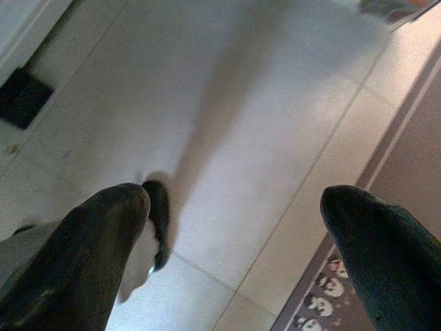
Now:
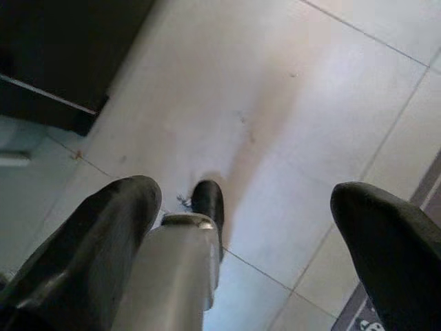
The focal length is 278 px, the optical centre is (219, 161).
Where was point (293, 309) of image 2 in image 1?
[235, 310]
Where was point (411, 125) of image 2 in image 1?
[346, 134]
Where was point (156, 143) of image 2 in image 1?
[102, 140]
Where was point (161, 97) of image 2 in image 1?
[110, 94]
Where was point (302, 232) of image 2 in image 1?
[247, 232]
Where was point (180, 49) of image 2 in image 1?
[132, 47]
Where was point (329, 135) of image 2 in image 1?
[273, 140]
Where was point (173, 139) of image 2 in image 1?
[121, 137]
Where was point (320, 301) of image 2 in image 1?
[261, 301]
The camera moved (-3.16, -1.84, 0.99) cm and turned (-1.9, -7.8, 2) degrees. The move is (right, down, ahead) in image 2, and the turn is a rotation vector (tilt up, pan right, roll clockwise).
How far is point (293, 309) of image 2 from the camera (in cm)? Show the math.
In image 1: (235, 310)
Lens distortion: small
Corrected for the turn = (235, 310) rotated by (1.9, 7.8, -2) degrees = (278, 300)
Shift in x = 278 - 293 = -15 px
Pixels from centre = 278 - 219 = 59 px
Depth = (focal length * move right - pixels from centre * move ahead) / shift = (278 * (-3.16) - 59 * 0.99) / (-15) = (-878.48 - 58.41) / (-15) = -936.89 / (-15) = 62.5 cm
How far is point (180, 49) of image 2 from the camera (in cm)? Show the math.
In image 1: (132, 47)
Lens distortion: small
Corrected for the turn = (132, 47) rotated by (1.9, 7.8, -2) degrees = (167, 43)
Shift in x = 167 - 180 = -13 px
Pixels from centre = 167 - 219 = -52 px
Depth = (focal length * move right - pixels from centre * move ahead) / shift = (278 * (-3.16) - (-52) * 0.99) / (-13) = (-878.48 - (-51.48)) / (-13) = -827 / (-13) = 63.6 cm
